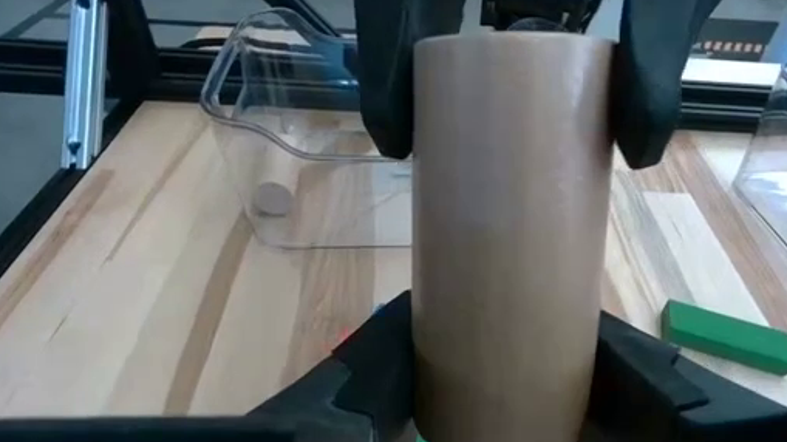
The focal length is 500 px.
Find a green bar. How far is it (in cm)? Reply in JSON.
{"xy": [718, 334], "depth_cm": 30.3}
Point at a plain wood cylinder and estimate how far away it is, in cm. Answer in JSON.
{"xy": [512, 136], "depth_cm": 6.3}
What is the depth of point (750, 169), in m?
0.457
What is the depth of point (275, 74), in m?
0.440
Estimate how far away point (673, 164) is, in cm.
46.0
